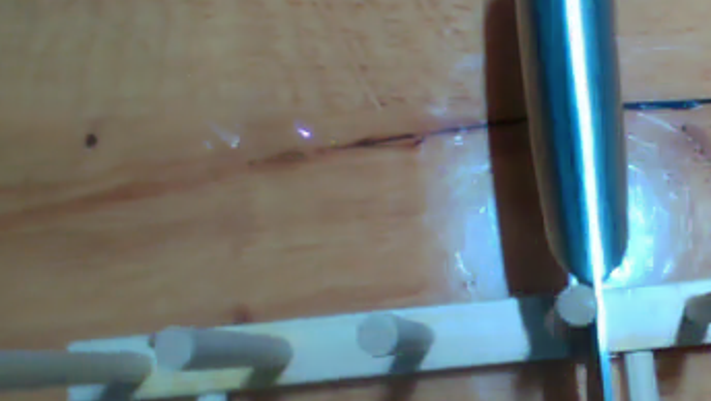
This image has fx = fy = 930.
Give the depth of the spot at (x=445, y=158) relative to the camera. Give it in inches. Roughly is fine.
13
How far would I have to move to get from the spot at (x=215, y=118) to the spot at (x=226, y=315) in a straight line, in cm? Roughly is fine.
7
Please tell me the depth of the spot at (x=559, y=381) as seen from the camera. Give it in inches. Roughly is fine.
13
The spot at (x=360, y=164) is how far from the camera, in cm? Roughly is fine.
34
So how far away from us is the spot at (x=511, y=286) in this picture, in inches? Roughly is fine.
13
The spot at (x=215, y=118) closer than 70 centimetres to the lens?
yes
